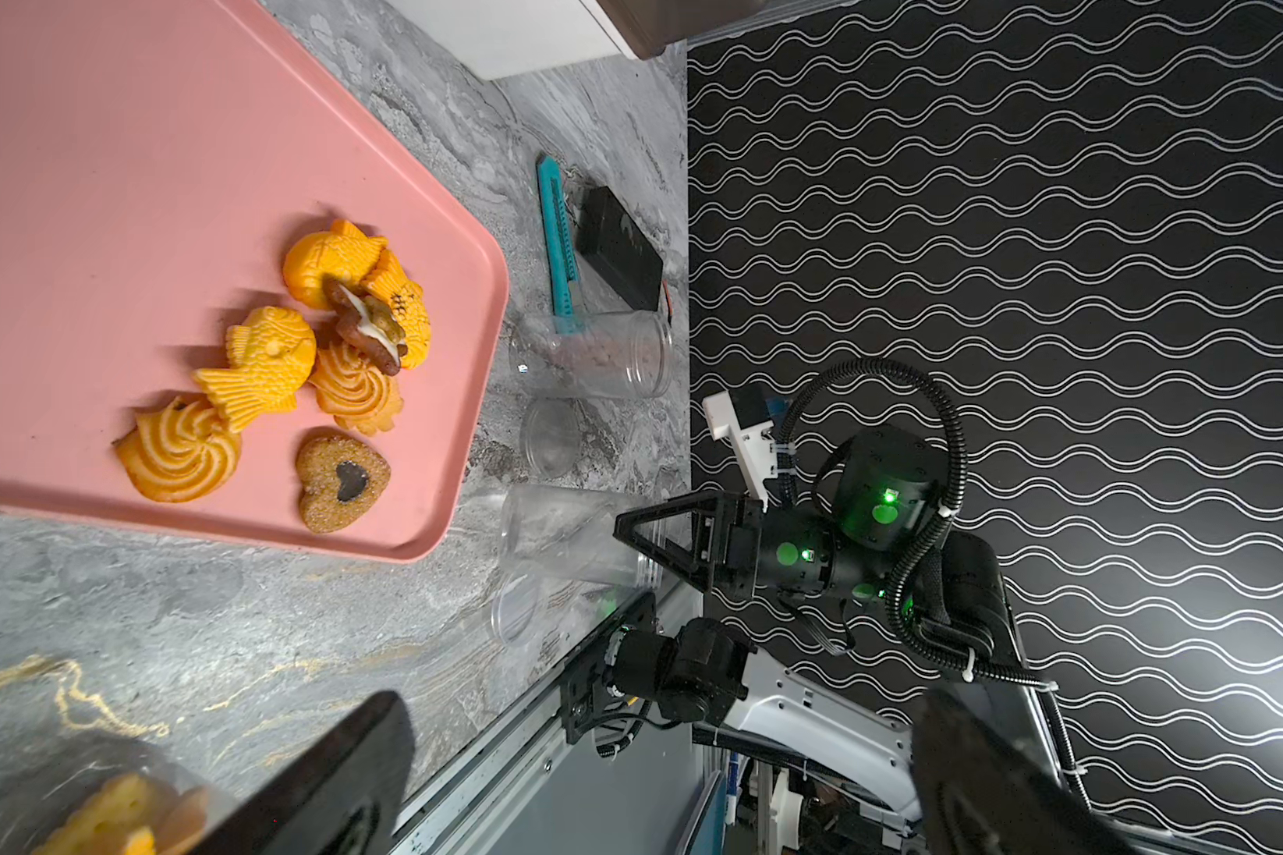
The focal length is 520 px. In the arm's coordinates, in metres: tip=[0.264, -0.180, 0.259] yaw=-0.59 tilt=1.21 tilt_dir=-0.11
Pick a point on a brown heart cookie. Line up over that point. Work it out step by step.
Brown heart cookie: pixel (341, 470)
Going straight down, the gripper lands at: (42, 571)
Offset right in the picture ≈ 0.106 m
Offset up in the picture ≈ 0.025 m
Picture right, in the arm's axes = (cos(yaw), sin(yaw)) = (cos(-0.59), sin(-0.59)) = (0.831, -0.556)
Picture up, in the arm's axes = (-sin(yaw), cos(yaw)) = (0.556, 0.831)
Move = offset right · picture right + offset up · picture up = 0.106 · (0.831, -0.556) + 0.025 · (0.556, 0.831) = (0.102, -0.038) m
Target = tip + move = (0.264, -0.180) + (0.102, -0.038) = (0.366, -0.218) m
Length of the move = √(0.102² + (-0.038)²) = 0.109 m
Lined up before moving (within 0.02 m)? 0.109 ≥ 0.02, so no
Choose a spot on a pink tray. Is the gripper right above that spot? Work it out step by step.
Pink tray: pixel (148, 138)
Going straight down, the gripper lands at: (42, 571)
Offset right in the picture ≈ 0.029 m
Offset up in the picture ≈ 0.158 m
Picture right, in the arm's axes = (cos(yaw), sin(yaw)) = (cos(-0.59), sin(-0.59)) = (0.831, -0.556)
Picture up, in the arm's axes = (-sin(yaw), cos(yaw)) = (0.556, 0.831)
Move = offset right · picture right + offset up · picture up = 0.029 · (0.831, -0.556) + 0.158 · (0.556, 0.831) = (0.112, 0.115) m
Target = tip + move = (0.264, -0.180) + (0.112, 0.115) = (0.376, -0.065) m
Length of the move = √(0.112² + 0.115²) = 0.161 m
Lined up (within 0.02 m)? 0.161 ≥ 0.02, so no
